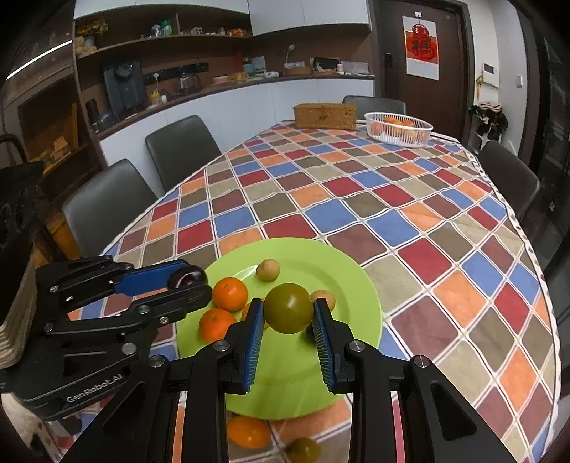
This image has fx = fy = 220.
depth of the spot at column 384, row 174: 46.0cm
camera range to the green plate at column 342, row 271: 25.3cm
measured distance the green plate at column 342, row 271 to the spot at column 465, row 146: 223.7cm
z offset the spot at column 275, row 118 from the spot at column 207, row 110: 71.8cm
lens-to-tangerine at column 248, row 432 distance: 12.6cm
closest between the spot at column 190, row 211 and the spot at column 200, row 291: the spot at column 200, row 291
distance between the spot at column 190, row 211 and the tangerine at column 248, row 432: 41.8cm
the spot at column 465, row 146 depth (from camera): 143.5cm
